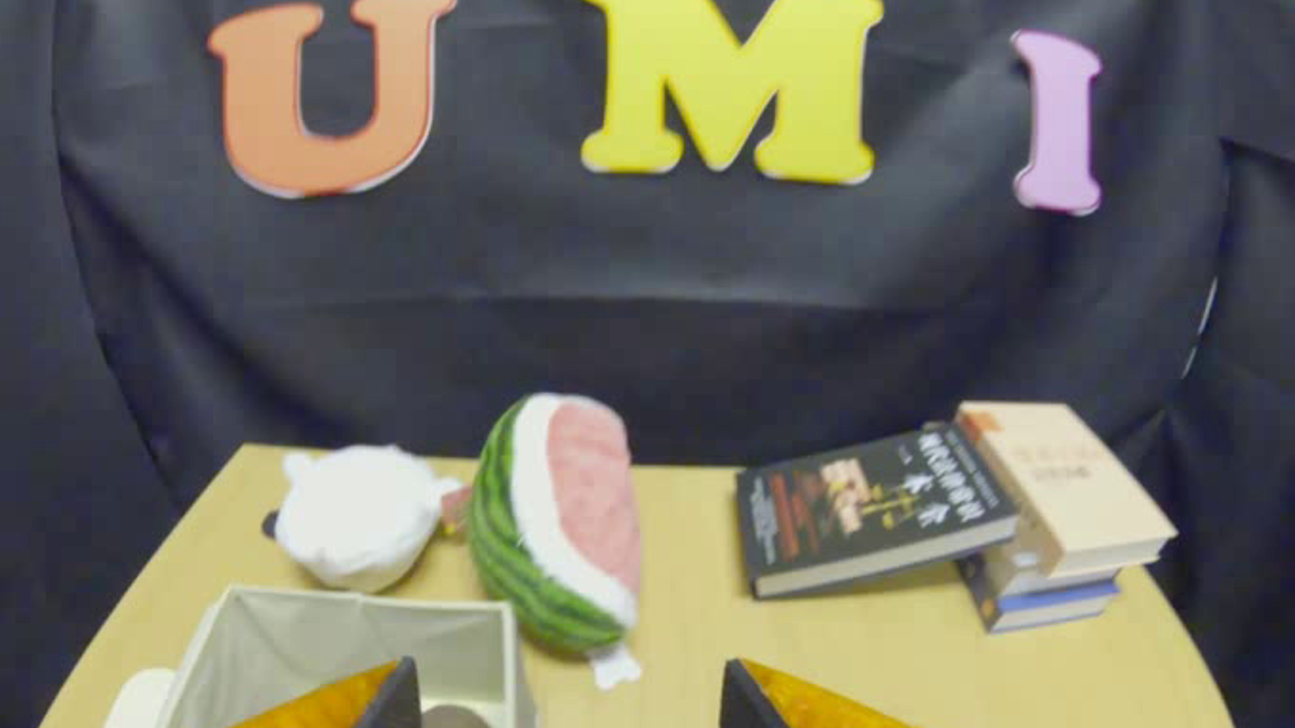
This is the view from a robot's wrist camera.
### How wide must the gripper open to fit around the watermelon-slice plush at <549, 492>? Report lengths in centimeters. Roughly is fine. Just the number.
14

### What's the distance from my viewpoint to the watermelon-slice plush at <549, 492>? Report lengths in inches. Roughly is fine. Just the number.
19

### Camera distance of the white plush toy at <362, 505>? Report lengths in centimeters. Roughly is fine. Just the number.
51

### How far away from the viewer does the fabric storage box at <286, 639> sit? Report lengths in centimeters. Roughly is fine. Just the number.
36

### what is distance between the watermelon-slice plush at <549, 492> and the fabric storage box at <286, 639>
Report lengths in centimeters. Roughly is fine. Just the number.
24

